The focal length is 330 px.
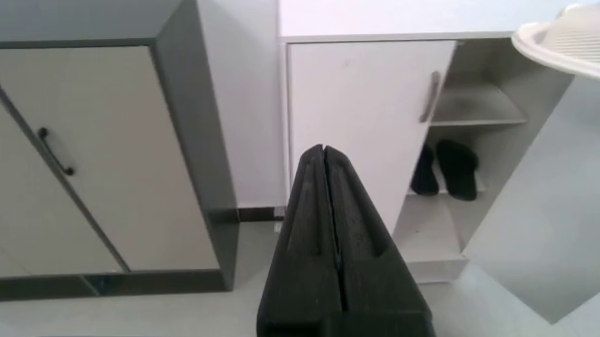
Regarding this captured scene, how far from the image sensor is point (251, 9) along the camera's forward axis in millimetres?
660

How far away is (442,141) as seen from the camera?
0.851 metres

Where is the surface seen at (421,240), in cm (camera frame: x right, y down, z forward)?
(33.1, 19.5, 88.3)

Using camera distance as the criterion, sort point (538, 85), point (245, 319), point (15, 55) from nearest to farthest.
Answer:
point (15, 55) → point (538, 85) → point (245, 319)

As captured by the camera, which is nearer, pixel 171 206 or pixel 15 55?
pixel 15 55

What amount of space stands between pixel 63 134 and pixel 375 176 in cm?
54.4

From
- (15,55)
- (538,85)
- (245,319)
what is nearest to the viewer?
(15,55)

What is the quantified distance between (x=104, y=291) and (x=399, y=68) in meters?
0.938

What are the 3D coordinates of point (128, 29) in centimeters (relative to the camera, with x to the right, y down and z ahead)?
(-24.2, -19.6, 45.4)

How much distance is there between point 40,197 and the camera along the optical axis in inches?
24.10

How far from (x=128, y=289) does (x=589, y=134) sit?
42.77 inches

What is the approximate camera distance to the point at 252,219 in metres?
1.077

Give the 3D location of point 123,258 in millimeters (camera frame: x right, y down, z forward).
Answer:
(-422, 215, 769)

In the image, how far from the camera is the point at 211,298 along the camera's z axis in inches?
35.44

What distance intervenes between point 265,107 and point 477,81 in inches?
19.20

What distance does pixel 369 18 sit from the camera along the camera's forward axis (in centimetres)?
48.4

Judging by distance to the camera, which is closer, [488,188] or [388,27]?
[388,27]

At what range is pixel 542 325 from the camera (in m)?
0.862

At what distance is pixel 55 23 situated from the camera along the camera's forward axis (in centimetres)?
46.9

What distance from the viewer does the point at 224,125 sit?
84.3cm

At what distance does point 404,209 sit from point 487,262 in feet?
0.804

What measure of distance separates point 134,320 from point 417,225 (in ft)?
2.672

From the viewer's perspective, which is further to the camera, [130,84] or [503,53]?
[503,53]
